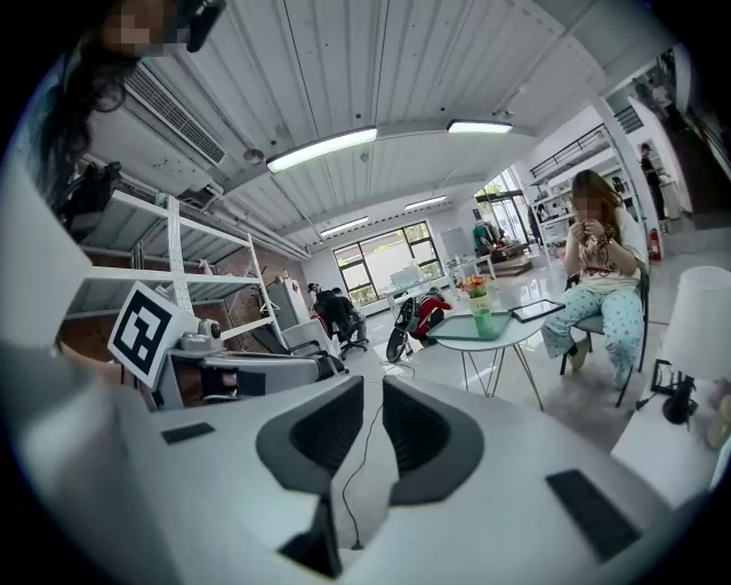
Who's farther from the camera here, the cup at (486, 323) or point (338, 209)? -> Point (338, 209)
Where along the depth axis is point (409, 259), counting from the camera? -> 4.66 metres
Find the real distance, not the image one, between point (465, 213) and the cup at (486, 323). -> 5.53 metres
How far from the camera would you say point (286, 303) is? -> 2.40 metres
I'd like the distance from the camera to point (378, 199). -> 3.60 metres
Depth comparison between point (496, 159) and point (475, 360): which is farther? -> Point (496, 159)
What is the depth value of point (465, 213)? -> 4.71 metres
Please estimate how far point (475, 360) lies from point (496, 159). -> 4.52 metres
